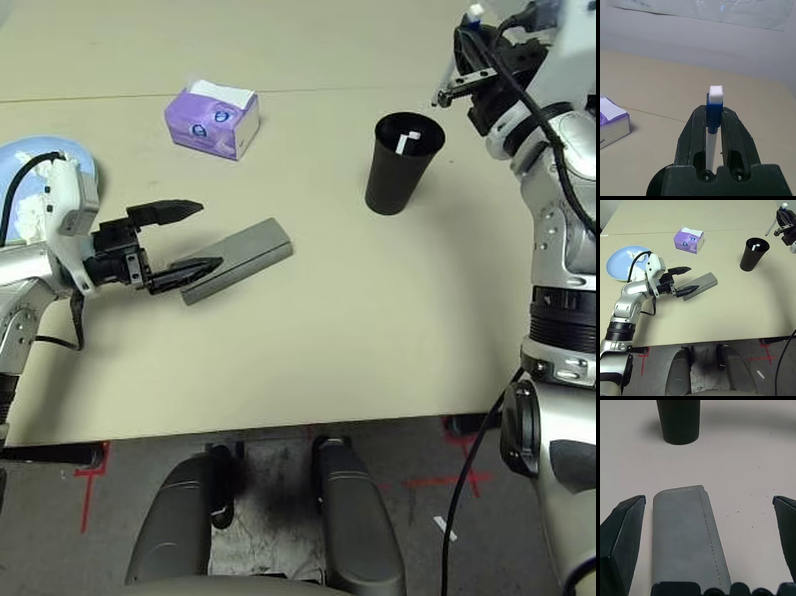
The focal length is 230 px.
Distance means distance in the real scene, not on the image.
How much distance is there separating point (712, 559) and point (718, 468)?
0.527 feet

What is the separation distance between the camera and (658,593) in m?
0.06

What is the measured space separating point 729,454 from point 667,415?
0.11m

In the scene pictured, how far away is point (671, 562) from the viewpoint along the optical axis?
0.576 feet

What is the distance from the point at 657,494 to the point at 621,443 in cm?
18.4

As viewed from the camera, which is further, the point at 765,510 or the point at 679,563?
the point at 765,510

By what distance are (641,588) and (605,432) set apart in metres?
0.32

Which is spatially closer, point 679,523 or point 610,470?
point 679,523

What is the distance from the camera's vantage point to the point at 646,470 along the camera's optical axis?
1.031ft

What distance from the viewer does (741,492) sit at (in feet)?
0.90

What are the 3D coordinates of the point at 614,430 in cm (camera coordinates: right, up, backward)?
(-15.4, 12.4, -41.1)

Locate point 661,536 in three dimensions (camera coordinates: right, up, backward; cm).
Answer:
(-3.1, -3.2, -19.5)

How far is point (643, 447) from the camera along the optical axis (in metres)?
0.36

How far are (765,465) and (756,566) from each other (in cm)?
15.9

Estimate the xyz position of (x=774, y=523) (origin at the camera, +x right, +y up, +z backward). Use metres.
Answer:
(0.078, -0.026, -0.235)

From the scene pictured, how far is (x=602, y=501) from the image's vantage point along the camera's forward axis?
0.27 m

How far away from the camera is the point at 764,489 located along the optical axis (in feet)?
0.90

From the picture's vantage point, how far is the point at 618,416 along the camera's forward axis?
0.46 m

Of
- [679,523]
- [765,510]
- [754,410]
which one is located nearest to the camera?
[679,523]

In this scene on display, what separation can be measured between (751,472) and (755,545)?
0.12 meters

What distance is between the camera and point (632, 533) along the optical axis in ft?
0.33

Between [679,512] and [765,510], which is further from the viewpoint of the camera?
[765,510]

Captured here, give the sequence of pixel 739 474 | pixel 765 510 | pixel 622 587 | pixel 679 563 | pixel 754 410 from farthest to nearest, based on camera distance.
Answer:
pixel 754 410 > pixel 739 474 > pixel 765 510 > pixel 679 563 > pixel 622 587
